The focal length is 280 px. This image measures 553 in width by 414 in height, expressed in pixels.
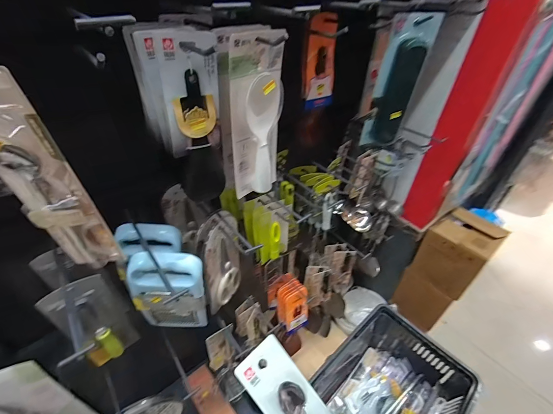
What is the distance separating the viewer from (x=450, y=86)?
2.738ft

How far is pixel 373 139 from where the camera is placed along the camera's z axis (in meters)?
0.69

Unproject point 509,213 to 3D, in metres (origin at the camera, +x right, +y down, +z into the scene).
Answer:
(1.908, 0.050, 2.281)

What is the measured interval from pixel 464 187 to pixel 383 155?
447mm

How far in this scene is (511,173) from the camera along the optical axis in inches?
59.69

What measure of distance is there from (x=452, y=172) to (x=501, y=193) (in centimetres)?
93.2

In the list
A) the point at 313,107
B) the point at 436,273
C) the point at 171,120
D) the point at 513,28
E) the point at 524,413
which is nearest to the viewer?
the point at 171,120

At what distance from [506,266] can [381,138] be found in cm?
223.2

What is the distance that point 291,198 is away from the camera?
0.69 m

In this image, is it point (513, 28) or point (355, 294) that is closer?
point (513, 28)

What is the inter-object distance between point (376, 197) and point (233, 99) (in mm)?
842

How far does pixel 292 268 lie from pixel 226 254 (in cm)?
42.6

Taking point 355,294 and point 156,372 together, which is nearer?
point 156,372

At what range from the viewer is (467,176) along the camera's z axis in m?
1.04

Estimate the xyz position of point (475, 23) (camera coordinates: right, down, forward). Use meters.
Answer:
(0.513, -0.472, 0.716)

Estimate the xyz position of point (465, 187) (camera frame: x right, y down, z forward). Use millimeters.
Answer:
(747, -79, 1100)

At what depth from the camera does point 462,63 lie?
788 mm

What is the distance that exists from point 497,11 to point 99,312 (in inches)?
43.77

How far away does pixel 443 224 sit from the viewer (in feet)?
3.64

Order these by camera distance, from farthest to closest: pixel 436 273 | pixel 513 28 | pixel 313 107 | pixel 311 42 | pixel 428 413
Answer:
pixel 436 273, pixel 428 413, pixel 513 28, pixel 313 107, pixel 311 42

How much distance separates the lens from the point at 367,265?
1265 mm

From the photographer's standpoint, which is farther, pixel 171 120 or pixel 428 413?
pixel 428 413

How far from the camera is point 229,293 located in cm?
70.5
